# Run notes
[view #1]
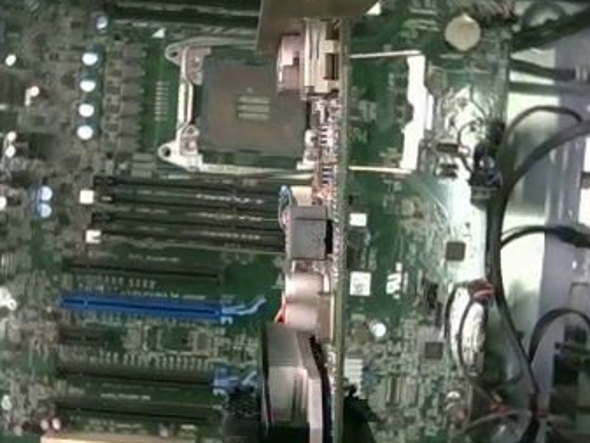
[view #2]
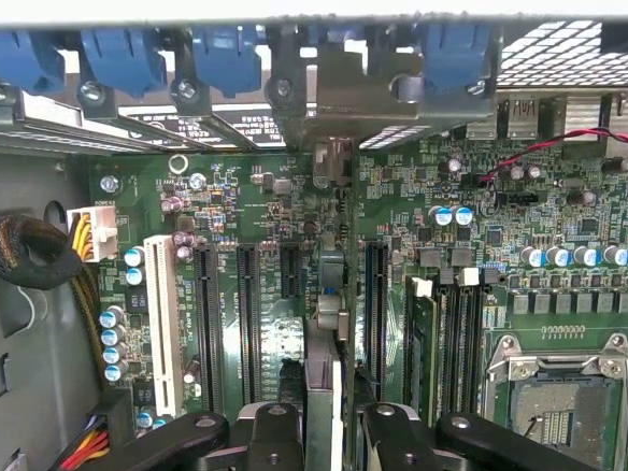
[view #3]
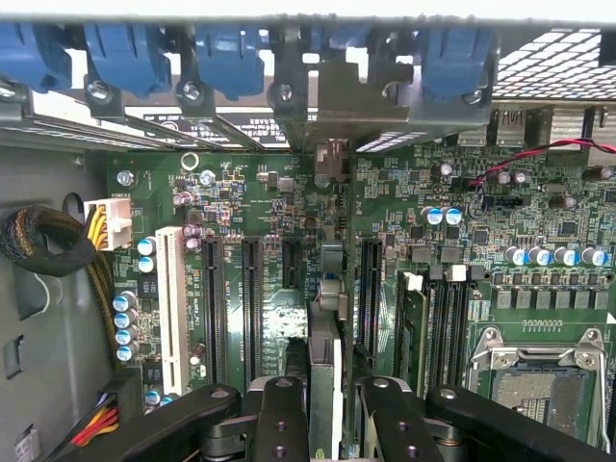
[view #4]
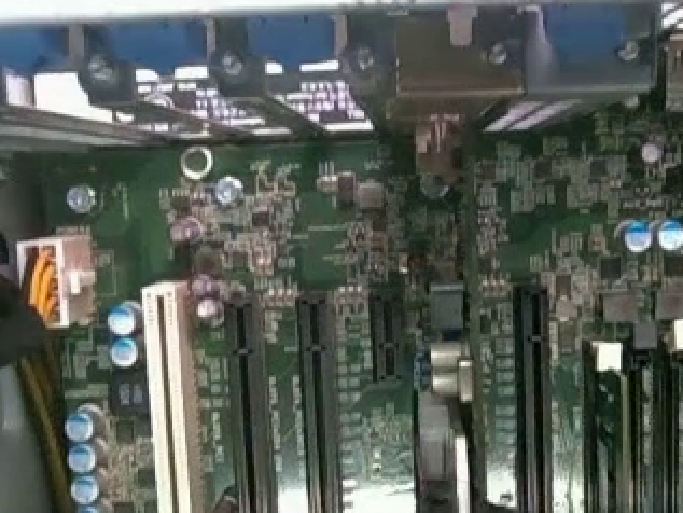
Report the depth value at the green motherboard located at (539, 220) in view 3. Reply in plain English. 7.7 in, roughly.
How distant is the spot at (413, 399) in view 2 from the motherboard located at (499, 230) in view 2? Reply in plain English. Somewhere around 3.7 in.
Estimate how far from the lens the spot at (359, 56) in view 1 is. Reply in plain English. It's 14.1 in away.
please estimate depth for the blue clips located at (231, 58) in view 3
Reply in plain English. Around 2.7 in.
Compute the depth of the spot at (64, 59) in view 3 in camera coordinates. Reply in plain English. I'd estimate 3.0 in.
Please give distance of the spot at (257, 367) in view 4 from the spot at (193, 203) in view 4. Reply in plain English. Roughly 2.0 in in a straight line.
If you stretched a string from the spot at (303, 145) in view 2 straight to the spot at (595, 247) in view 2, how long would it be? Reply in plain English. Roughly 6.0 in in a straight line.
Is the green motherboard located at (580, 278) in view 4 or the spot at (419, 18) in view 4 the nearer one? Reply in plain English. Looks like the spot at (419, 18) in view 4.
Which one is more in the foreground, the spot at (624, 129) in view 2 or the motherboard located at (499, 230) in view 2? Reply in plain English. Closer: the spot at (624, 129) in view 2
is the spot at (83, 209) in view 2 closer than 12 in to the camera yes
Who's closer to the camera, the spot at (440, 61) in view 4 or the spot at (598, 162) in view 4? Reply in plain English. The spot at (440, 61) in view 4 sits closer.
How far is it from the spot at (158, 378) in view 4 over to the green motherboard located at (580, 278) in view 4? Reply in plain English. Roughly 4.8 in.
